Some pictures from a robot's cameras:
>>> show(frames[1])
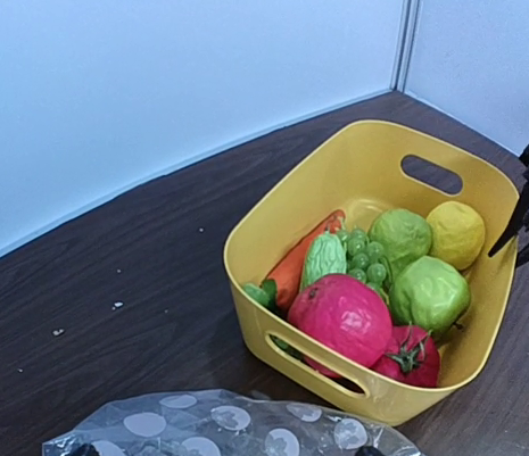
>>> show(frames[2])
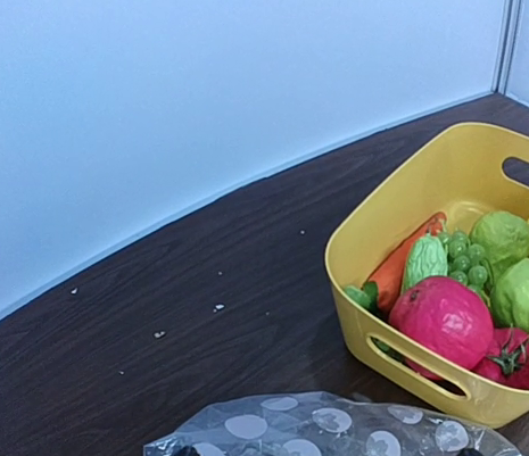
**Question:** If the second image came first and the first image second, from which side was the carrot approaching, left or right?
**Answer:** right

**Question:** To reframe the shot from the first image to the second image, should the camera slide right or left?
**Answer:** left

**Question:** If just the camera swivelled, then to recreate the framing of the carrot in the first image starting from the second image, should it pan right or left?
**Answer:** right

